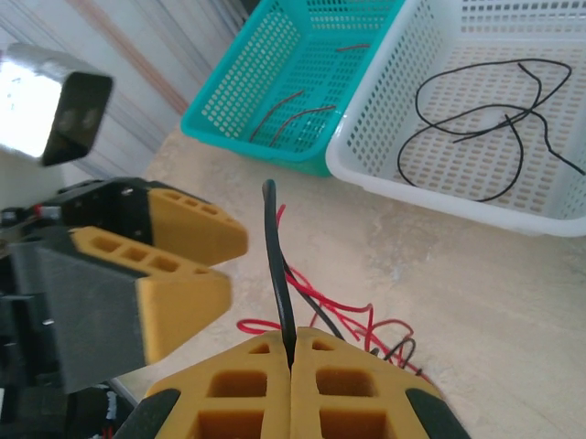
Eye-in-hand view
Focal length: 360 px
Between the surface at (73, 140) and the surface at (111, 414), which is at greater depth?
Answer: The surface at (111, 414).
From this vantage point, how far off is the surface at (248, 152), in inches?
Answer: Approx. 18.4 inches.
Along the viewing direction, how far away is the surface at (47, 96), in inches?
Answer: Approx. 5.3 inches.
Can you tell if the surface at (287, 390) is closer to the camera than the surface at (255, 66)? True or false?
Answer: True.
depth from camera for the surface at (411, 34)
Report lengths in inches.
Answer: Approx. 18.7 inches.
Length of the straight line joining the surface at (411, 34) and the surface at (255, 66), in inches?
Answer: Approx. 10.6 inches.
